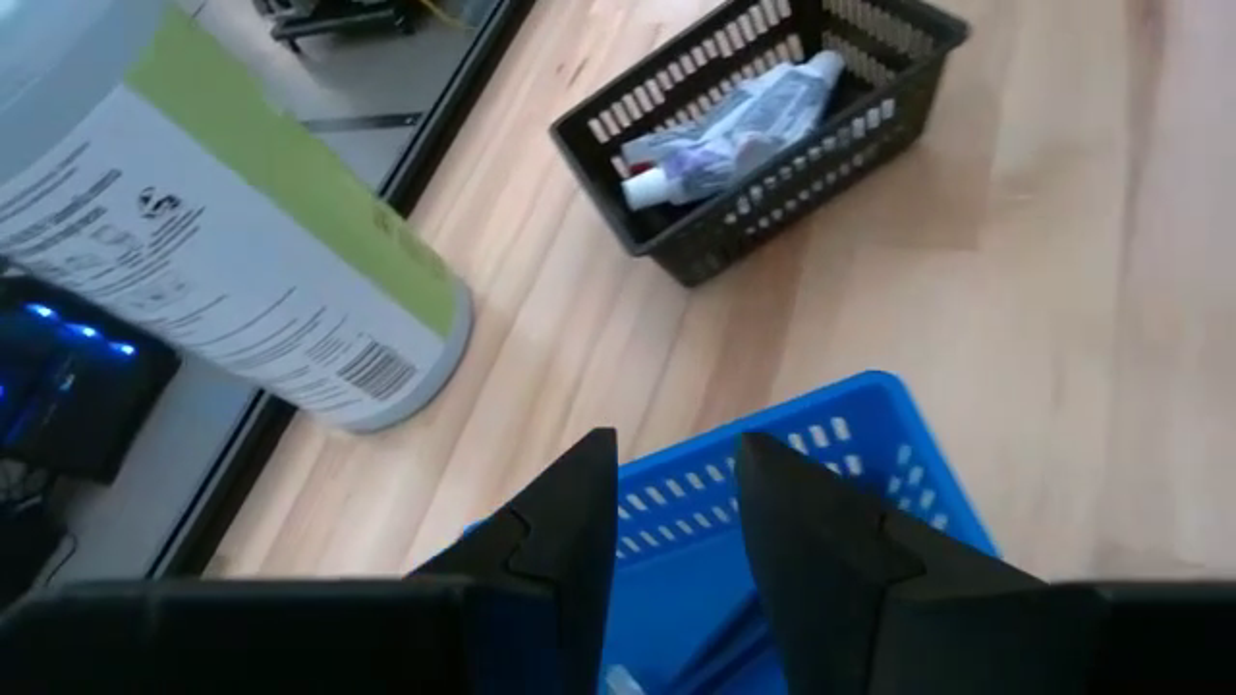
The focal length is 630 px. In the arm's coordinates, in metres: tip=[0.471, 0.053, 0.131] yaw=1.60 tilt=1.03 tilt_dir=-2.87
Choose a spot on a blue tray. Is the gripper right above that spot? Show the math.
Blue tray: pixel (848, 454)
Going straight down, the gripper lands at: (806, 628)
Offset right in the picture ≈ 0.026 m
Offset up in the picture ≈ 0.047 m
Picture right, in the arm's axes = (cos(yaw), sin(yaw)) = (cos(1.60), sin(1.60)) = (-0.029, 1.000)
Picture up, in the arm's axes = (-sin(yaw), cos(yaw)) = (-1.000, -0.029)
Move = offset right × picture right + offset up × picture up = 0.026 × (-0.029, 1.000) + 0.047 × (-1.000, -0.029) = (-0.048, 0.025) m
Target = tip + move = (0.471, 0.053) + (-0.048, 0.025) = (0.423, 0.078) m
Length of the move = √((-0.048)² + 0.025²) = 0.054 m
Lined up (within 0.02 m)? 0.054 ≥ 0.02, so no
